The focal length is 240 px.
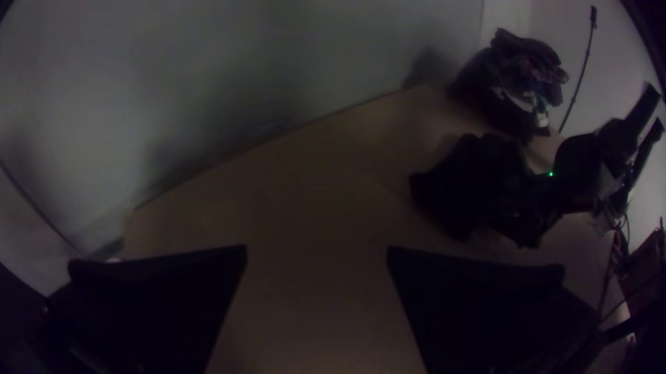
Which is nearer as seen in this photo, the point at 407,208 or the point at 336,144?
the point at 407,208

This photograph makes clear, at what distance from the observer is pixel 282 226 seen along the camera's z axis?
37.7 centimetres

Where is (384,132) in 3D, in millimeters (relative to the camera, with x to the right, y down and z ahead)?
(152, -131, 505)

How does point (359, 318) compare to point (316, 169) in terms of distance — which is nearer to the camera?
point (359, 318)

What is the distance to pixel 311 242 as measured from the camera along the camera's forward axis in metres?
0.355

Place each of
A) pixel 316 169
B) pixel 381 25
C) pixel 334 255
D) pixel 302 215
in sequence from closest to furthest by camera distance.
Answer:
pixel 334 255
pixel 302 215
pixel 316 169
pixel 381 25

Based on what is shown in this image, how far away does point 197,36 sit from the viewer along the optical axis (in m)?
0.386

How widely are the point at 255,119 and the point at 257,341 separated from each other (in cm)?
52.5

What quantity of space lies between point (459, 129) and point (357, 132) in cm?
25.9

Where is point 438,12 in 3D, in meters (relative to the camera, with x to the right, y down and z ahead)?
(0.447, -0.654, 0.603)

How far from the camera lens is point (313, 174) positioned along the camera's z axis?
44.4 centimetres

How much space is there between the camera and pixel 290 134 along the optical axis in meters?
0.534

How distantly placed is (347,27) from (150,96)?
525 millimetres

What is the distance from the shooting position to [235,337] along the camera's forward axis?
0.267m

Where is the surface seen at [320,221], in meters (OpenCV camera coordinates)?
(0.007, 0.048, 0.377)

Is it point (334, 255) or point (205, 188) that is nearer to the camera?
point (334, 255)

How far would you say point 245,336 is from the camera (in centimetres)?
26.8

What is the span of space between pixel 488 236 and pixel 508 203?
0.263ft

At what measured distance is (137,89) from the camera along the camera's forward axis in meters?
0.385

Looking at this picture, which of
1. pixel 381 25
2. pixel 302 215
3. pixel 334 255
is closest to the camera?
pixel 334 255

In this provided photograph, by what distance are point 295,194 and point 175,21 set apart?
0.448 metres

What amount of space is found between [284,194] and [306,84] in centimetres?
35.2

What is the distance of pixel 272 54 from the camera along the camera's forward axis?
0.504 m
